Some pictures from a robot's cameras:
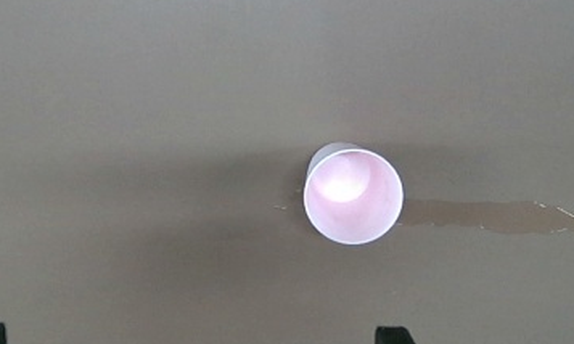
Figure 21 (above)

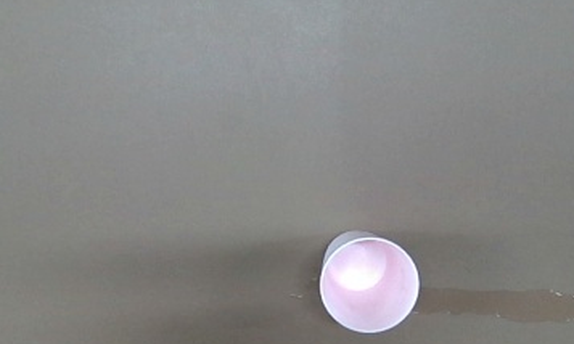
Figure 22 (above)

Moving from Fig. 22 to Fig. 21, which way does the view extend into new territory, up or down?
Down.

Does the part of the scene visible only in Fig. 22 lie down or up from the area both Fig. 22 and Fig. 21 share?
Up.

